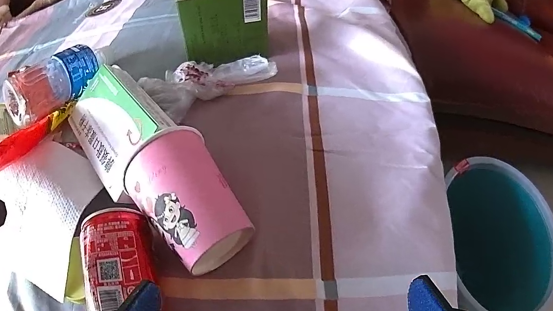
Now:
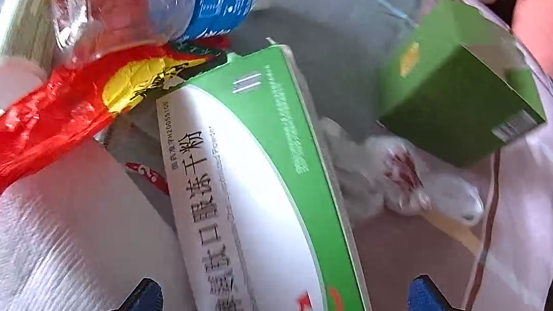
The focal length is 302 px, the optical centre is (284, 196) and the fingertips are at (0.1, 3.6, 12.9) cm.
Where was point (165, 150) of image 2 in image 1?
[75, 131]
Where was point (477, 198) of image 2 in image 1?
[263, 59]
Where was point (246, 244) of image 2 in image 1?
[107, 134]
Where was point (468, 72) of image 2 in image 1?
[200, 7]
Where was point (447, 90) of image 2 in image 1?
[197, 23]
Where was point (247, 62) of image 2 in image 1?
[93, 79]
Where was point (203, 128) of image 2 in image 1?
[84, 112]
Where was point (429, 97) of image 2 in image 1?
[194, 33]
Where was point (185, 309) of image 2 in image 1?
[97, 184]
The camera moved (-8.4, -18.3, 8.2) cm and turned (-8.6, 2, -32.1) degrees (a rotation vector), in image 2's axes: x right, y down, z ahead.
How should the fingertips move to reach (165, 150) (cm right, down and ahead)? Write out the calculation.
Match in image 1: (75, 131)
Lens distortion: too large to triangulate
Depth ≈ 14.0 cm
Right of the camera ≈ -5.9 cm
Down from the camera ≈ -2.3 cm
Offset = (right, down, depth) − fingertips = (-5.9, -2.3, 14.0) − (0.1, 3.6, 12.9) = (-6.0, -5.9, 1.1) cm
Between the fingers? no
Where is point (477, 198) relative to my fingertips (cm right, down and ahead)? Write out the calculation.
Match in image 1: (263, 59)
Lens distortion: too large to triangulate
Depth ≈ 19.6 cm
Right of the camera ≈ 14.7 cm
Down from the camera ≈ 0.1 cm
Offset = (right, down, depth) − fingertips = (14.7, 0.1, 19.6) − (0.1, 3.6, 12.9) = (14.6, -3.5, 6.7) cm
Between the fingers? no
